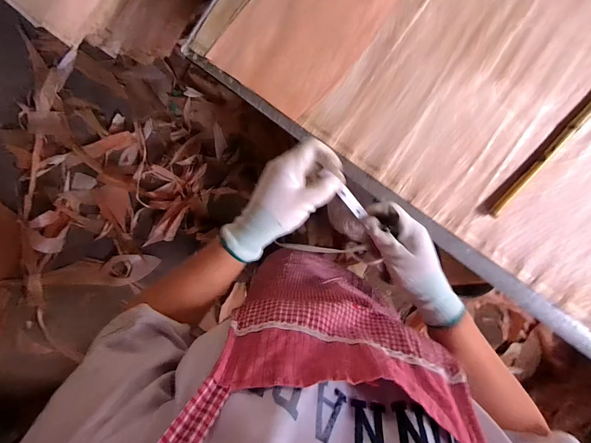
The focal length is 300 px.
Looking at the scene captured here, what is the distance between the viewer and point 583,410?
1.224 metres

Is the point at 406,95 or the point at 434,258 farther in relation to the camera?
the point at 406,95

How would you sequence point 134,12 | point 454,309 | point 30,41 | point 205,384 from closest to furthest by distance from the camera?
point 205,384 < point 454,309 < point 134,12 < point 30,41

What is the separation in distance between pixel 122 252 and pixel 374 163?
1.453 metres

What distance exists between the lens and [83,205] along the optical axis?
5.111 feet

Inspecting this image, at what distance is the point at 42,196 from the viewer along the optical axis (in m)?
1.588

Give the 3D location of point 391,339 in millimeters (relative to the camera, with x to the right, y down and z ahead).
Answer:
(104, 128, 325)

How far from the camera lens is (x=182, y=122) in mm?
1413

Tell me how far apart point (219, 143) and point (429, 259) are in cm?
121.4

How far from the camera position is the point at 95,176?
145.2 cm

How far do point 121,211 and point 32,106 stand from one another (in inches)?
26.60

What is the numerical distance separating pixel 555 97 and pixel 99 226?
75.44 inches

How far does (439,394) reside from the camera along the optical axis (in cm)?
27.0

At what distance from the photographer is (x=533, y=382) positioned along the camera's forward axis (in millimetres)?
1311

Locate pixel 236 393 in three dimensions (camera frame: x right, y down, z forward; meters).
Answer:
(-0.046, 0.133, 0.232)

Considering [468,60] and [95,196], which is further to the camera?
[95,196]

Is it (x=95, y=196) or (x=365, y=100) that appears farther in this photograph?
(x=95, y=196)

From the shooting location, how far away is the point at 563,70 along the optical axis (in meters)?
0.509

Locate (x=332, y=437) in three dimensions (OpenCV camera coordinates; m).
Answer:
(0.027, 0.159, 0.221)

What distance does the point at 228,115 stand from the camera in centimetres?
135.2

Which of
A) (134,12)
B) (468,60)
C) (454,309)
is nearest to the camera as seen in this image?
(454,309)

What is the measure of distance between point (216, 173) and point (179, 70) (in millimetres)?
490

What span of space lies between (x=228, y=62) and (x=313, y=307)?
474 millimetres
